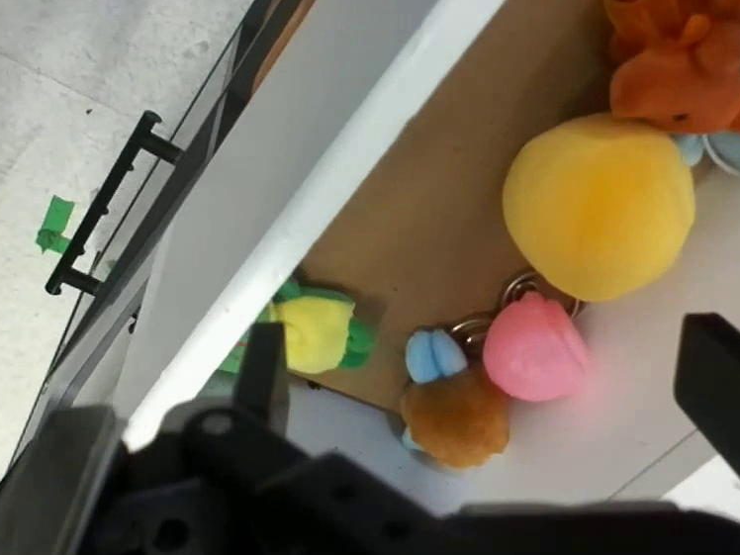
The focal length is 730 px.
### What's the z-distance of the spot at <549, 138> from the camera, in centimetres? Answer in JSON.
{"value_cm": 26.3}

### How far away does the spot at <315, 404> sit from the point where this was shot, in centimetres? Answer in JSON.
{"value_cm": 38.6}

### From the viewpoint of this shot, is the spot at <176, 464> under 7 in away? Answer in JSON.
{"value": true}

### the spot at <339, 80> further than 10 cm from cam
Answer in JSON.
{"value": true}

